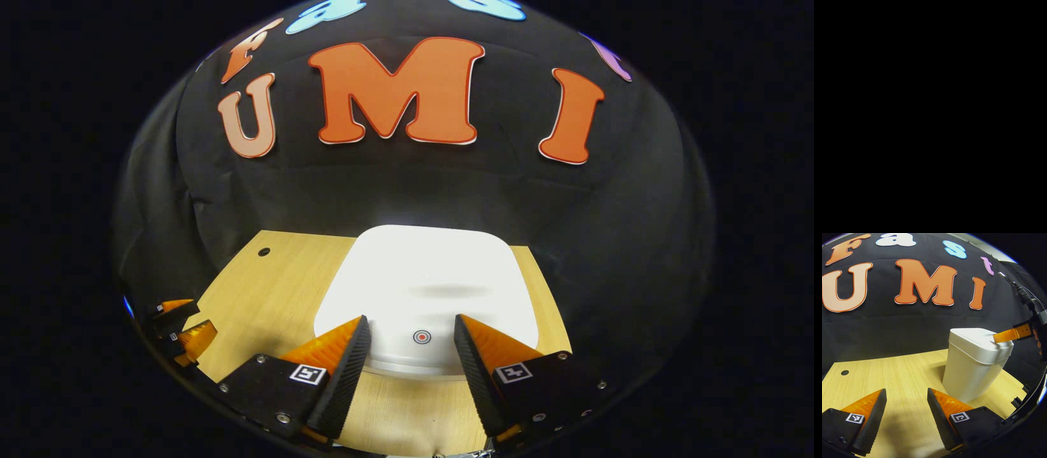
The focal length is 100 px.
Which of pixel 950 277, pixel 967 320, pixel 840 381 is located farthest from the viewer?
pixel 967 320

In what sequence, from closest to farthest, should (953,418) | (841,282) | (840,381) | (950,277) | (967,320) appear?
1. (953,418)
2. (841,282)
3. (840,381)
4. (950,277)
5. (967,320)

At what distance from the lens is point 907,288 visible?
0.413m

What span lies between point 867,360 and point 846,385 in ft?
0.809

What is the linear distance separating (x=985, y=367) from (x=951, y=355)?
153mm

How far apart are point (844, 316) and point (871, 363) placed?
1.192 feet

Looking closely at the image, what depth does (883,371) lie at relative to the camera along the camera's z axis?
0.495 meters

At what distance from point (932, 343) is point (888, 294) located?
1.421ft

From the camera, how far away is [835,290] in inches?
8.94

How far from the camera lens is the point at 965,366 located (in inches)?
12.47

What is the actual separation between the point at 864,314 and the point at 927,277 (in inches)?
15.35

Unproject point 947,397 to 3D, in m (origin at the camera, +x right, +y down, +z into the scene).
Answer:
(0.022, 0.076, 0.117)

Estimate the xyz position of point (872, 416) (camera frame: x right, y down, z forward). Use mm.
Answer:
(-51, 78, 60)

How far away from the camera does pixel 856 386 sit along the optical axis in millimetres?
350

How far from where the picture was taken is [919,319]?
53.9 centimetres

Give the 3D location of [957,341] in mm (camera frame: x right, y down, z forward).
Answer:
(79, -16, 339)

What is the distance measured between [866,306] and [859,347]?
272 millimetres

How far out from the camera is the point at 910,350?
0.630m

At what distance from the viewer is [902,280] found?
0.375m

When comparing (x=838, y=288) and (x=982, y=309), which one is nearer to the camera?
(x=838, y=288)

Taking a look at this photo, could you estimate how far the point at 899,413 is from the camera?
28.8cm

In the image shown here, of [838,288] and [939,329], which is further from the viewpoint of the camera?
[939,329]

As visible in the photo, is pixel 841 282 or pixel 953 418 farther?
pixel 841 282
